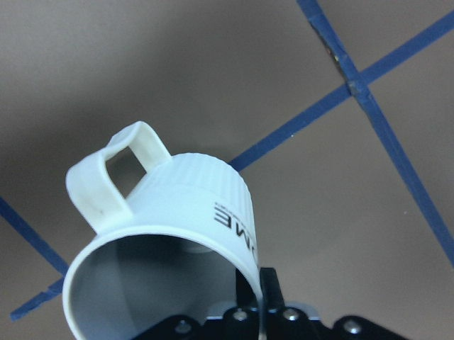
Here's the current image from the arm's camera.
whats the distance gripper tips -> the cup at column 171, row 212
0.062 m.
